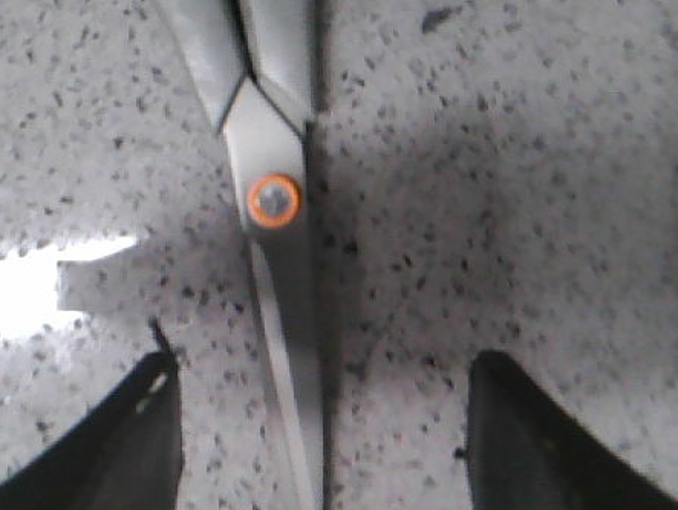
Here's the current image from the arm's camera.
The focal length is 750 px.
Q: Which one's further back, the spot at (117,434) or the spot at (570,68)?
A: spot at (570,68)
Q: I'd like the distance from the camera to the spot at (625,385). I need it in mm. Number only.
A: 176
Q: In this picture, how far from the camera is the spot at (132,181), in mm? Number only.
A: 158
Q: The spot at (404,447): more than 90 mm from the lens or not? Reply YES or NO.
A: YES
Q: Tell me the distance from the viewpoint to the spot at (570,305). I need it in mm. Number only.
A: 171
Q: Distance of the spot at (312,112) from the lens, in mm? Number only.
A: 151
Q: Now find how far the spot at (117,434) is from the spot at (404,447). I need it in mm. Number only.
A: 97
